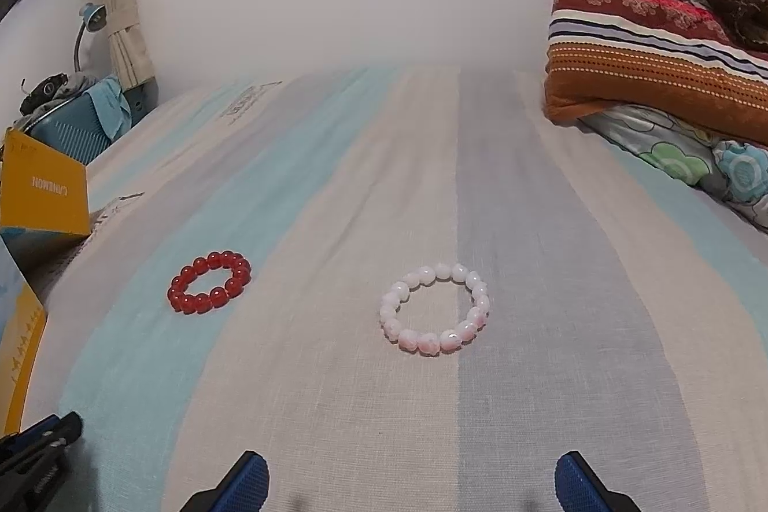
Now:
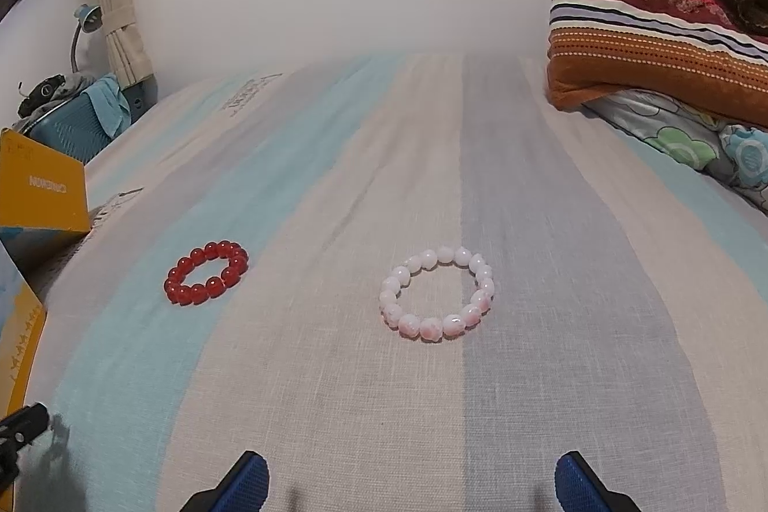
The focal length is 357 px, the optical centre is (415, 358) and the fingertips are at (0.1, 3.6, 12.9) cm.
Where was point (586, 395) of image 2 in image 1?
[571, 406]
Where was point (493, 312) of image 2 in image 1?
[487, 327]
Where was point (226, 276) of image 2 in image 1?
[230, 286]
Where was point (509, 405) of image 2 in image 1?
[500, 416]
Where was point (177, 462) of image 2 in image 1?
[182, 469]
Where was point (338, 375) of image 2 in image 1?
[338, 386]
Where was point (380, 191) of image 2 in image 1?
[377, 207]
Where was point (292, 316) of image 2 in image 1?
[293, 330]
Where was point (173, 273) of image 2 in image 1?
[176, 281]
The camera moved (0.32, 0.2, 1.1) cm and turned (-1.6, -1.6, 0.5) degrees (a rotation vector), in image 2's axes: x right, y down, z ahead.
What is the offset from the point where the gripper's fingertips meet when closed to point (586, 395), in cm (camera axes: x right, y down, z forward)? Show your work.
In image 1: (571, 406)
Lens distortion: too large to triangulate
Depth by eye ≈ 17.0 cm
Right of the camera ≈ 8.9 cm
Down from the camera ≈ 1.9 cm
From the fingertips = (right, down, depth) - fingertips = (8.9, 1.9, 17.0) - (0.1, 3.6, 12.9) = (8.8, -1.7, 4.1) cm
Between the fingers? no
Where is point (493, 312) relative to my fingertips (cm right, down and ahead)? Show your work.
In image 1: (487, 327)
Lens distortion: small
Without the rotation = (487, 327) rotated by (1.6, 1.6, -0.5) degrees = (497, 316)
Parallax in x = 497 - 493 = 4 px, too small to triangulate
Depth by eye ≈ 20.4 cm
Right of the camera = (x - centre x) × depth / focal length = (493 - 415) × 20.4 / 357 = 4.5 cm
Down from the camera = (y - centre y) × depth / focal length = (312 - 358) × 20.4 / 357 = -2.6 cm
From the fingertips = (right, down, depth) - fingertips = (4.5, -2.6, 20.4) - (0.1, 3.6, 12.9) = (4.4, -6.2, 7.5) cm
Between the fingers? no
